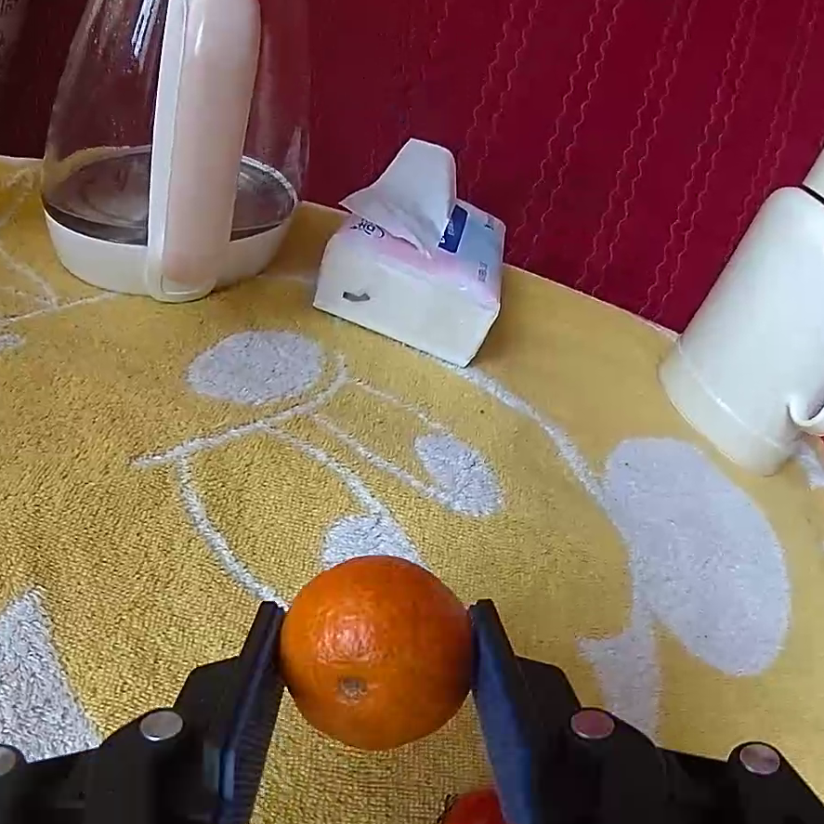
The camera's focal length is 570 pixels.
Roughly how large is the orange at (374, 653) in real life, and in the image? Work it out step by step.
True size ~ 3.8 cm
Opposite edges: (291, 693), (465, 610)
Size in pixels = sqrt((465 - 291)**2 + (693 - 610)**2) = 193 px
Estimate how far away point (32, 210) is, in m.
0.28
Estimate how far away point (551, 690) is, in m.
0.09
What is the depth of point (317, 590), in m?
0.11
